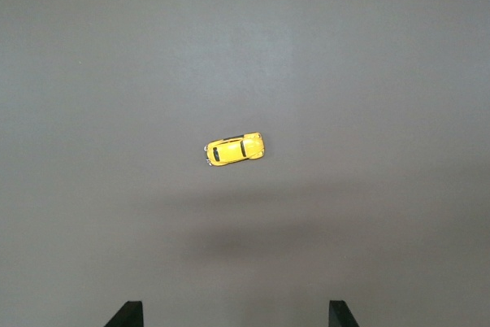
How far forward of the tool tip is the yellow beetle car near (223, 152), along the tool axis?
414 millimetres forward.
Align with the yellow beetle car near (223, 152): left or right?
Left.
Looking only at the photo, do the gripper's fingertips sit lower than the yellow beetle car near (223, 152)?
Yes.
